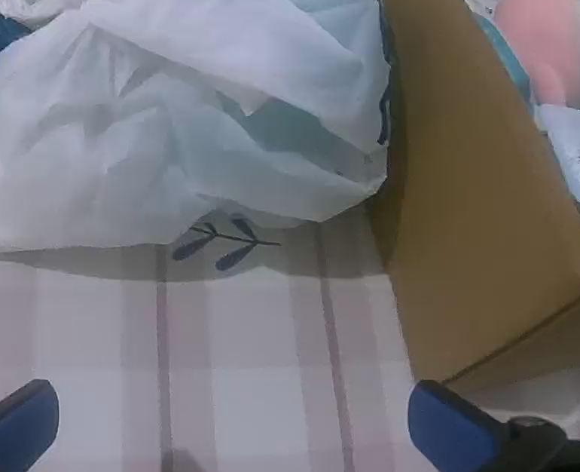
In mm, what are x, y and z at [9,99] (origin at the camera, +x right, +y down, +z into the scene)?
(-106, -53, 191)

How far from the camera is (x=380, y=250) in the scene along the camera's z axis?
0.265 m

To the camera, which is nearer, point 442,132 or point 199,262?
point 442,132

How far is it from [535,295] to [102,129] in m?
0.156

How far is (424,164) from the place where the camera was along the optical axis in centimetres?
21.8

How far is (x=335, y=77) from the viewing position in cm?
18.3

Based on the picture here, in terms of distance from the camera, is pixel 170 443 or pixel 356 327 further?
pixel 356 327

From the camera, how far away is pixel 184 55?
0.589ft

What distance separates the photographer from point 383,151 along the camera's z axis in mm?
210

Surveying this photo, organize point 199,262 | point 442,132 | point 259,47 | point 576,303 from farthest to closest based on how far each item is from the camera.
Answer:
point 199,262, point 442,132, point 259,47, point 576,303

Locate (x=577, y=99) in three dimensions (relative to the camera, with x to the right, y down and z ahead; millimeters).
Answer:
(174, -82, 299)

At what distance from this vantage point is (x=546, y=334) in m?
0.167

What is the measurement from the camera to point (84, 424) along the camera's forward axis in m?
0.199

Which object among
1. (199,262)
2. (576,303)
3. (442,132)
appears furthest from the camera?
(199,262)

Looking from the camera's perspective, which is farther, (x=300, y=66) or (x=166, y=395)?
(x=166, y=395)

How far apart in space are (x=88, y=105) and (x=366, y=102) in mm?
99

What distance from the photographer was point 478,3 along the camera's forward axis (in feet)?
1.192

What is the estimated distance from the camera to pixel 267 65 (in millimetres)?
179

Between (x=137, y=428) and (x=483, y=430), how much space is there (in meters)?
0.146

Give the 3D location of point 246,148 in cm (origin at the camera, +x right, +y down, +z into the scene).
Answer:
(-1.5, -3.1, 19.7)

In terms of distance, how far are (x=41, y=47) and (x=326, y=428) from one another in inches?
7.49

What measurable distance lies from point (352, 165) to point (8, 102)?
0.134m

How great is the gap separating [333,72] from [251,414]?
13.4 centimetres
